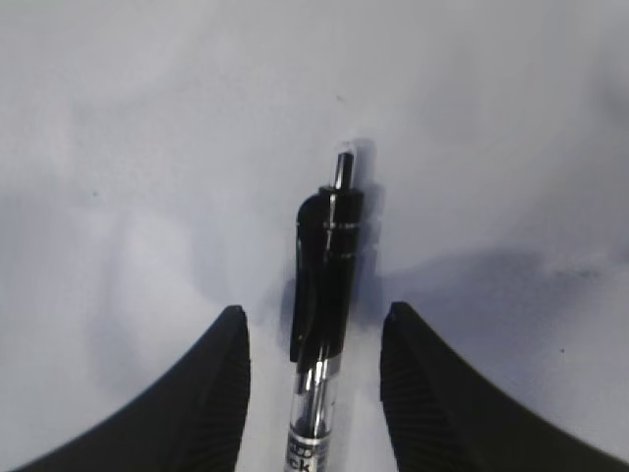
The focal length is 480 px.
How far ahead along the tool axis is the pen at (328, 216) from the TCP in cm?

Estimated 0.7 cm.

I need to point straight at the pen. How much left/right, how much up/down in cm?

The offset is 0.4 cm right and 2.5 cm up.

